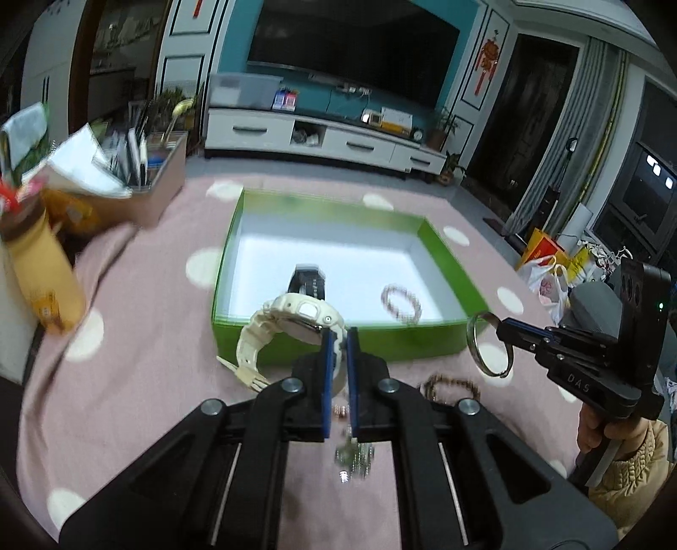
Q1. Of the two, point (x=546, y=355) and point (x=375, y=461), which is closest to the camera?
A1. point (x=546, y=355)

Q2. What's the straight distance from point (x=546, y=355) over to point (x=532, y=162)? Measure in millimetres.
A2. 3046 mm

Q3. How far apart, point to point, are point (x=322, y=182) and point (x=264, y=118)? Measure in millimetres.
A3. 1303 mm

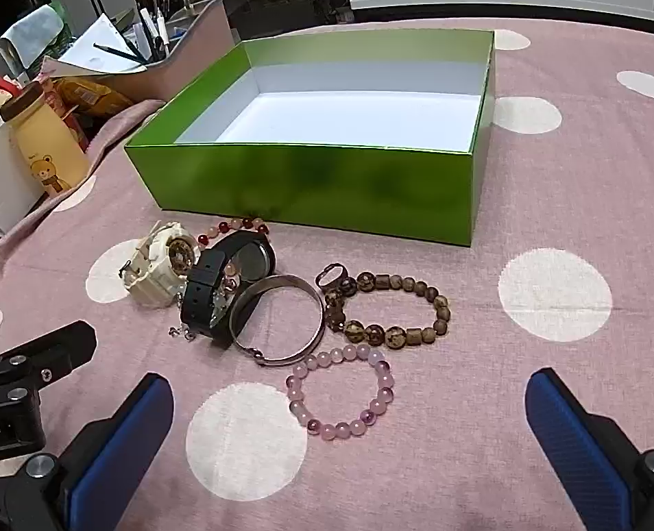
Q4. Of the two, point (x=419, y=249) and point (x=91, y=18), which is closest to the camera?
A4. point (x=419, y=249)

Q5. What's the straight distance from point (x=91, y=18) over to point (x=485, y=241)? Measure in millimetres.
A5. 3166 mm

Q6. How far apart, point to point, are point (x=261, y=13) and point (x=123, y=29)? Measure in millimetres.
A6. 1282 mm

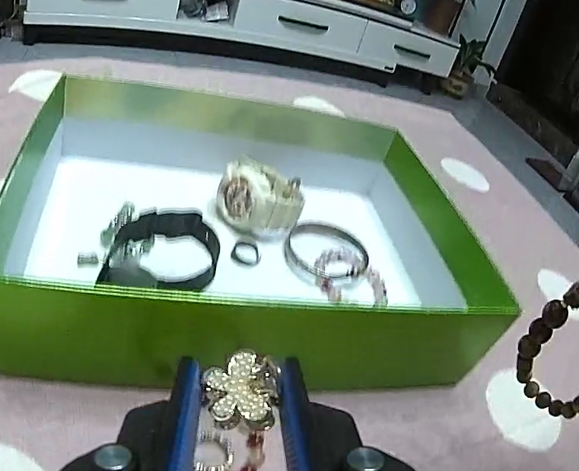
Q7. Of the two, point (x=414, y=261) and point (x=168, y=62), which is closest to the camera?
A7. point (x=414, y=261)

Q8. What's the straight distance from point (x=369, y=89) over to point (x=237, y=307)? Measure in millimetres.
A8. 2114 mm

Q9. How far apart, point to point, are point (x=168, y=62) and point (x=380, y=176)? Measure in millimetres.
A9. 1508 mm

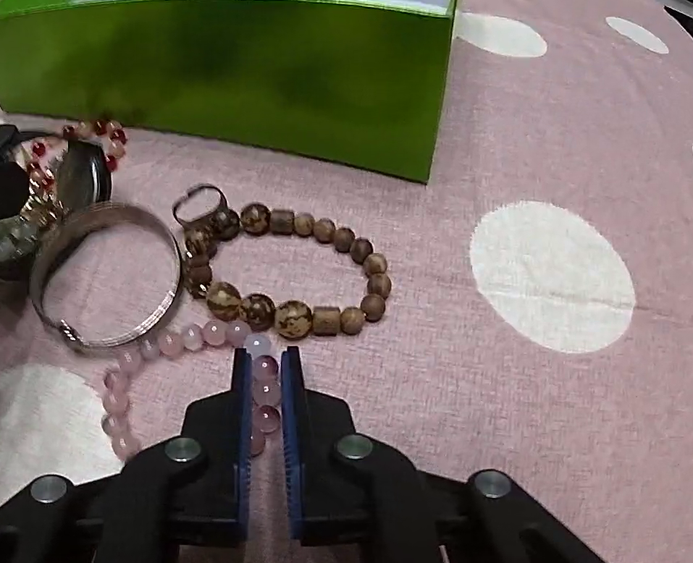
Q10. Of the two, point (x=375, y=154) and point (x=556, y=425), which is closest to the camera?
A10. point (x=556, y=425)

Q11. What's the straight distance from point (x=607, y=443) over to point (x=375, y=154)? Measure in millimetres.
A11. 138 mm

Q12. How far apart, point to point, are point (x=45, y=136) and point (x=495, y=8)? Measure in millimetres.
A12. 341 mm

